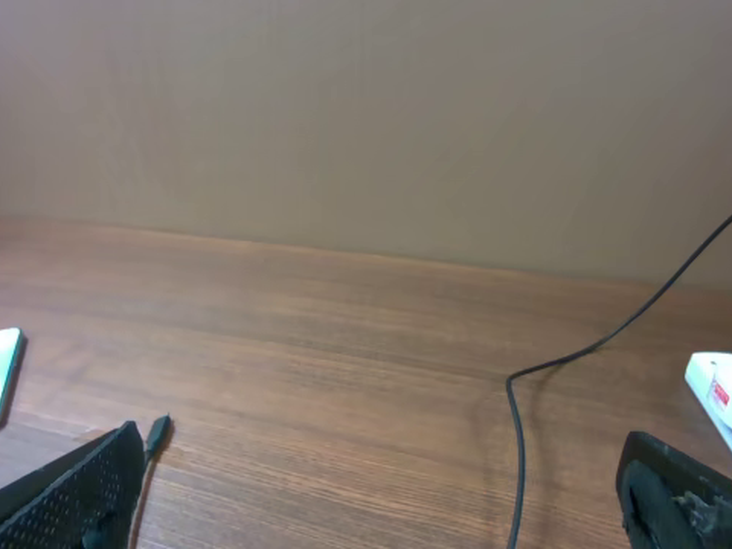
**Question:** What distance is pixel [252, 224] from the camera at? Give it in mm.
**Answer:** 703 mm

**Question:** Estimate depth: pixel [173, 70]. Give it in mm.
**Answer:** 637 mm

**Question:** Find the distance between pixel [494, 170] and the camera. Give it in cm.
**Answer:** 57.1 cm

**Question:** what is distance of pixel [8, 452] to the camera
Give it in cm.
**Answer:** 35.0 cm

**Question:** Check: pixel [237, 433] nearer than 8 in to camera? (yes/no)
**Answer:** no

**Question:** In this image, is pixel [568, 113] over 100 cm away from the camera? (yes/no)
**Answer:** no

